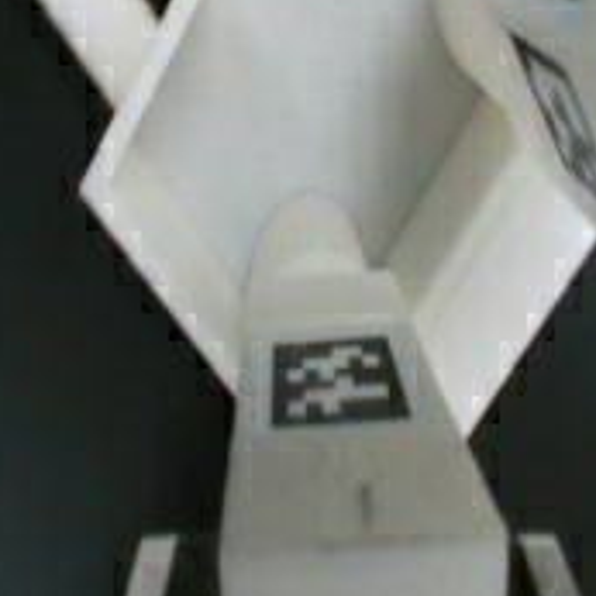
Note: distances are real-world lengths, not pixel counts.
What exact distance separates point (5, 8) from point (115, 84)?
0.035 m

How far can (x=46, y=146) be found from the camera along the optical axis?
142mm

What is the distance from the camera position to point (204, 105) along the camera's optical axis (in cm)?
14.1

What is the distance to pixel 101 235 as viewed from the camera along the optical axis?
14.8 centimetres

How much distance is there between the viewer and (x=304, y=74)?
14.1 cm

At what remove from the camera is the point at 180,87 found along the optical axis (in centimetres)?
13.9

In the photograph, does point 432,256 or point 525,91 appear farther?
point 432,256

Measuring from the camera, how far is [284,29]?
13.8cm

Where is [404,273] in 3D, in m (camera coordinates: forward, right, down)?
(0.143, 0.028, -0.004)

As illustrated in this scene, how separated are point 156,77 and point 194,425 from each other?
2.71 inches

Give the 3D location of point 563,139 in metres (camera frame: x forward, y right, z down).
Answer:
(0.094, 0.046, -0.016)

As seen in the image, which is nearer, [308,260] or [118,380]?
[308,260]

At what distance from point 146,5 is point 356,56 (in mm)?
53

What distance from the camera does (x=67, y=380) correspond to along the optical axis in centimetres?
15.7

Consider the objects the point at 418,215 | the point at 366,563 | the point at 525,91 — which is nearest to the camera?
the point at 366,563

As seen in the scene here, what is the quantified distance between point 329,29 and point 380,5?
14 millimetres

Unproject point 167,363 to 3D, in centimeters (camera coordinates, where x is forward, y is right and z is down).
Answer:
(15.8, -3.8, 1.1)

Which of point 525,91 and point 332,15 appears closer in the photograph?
point 525,91

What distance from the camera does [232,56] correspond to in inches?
5.46

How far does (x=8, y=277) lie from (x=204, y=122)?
2.30 inches

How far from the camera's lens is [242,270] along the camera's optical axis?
15.2 centimetres

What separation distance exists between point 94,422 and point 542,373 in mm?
136

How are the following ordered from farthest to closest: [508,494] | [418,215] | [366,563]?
[508,494], [418,215], [366,563]
